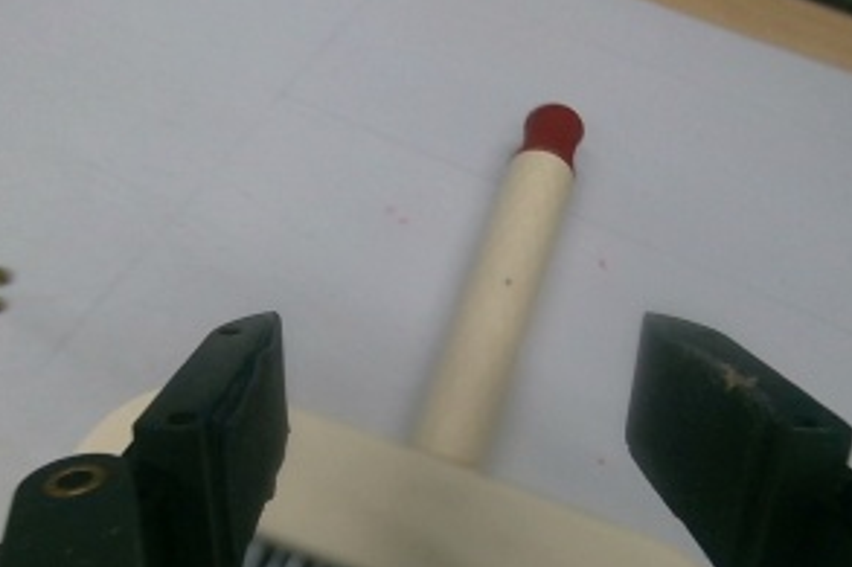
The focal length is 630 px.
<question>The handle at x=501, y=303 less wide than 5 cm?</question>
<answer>yep</answer>
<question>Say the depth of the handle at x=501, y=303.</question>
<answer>about 7.9 in</answer>
